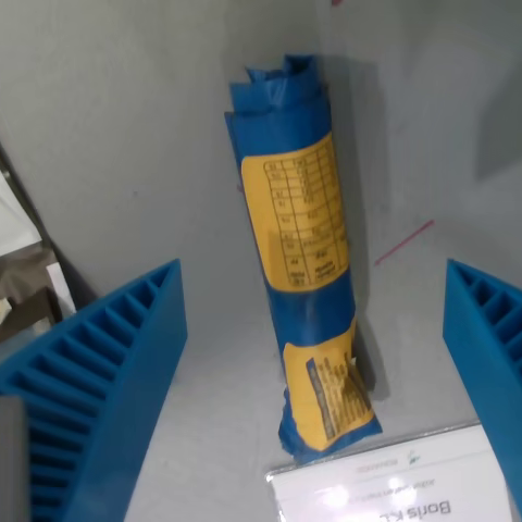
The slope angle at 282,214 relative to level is 28 degrees.
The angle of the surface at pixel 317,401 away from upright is 82 degrees.
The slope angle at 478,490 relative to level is 2 degrees.
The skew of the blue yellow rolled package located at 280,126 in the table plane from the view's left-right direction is 79 degrees.
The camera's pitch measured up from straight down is 22 degrees.
